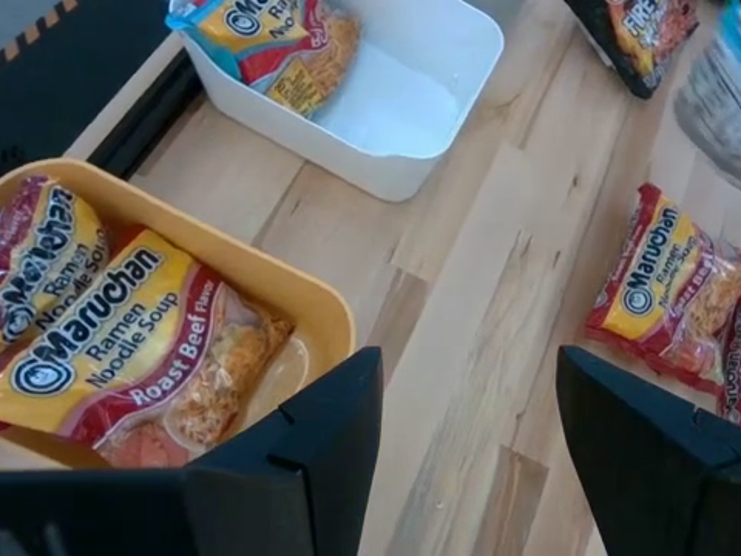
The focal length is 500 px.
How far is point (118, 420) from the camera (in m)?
0.236
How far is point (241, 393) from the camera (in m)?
0.290
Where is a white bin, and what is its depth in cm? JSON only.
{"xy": [378, 136], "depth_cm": 40.2}
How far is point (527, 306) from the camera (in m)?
0.392
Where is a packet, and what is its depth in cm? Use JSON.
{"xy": [676, 280], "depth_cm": 39.0}
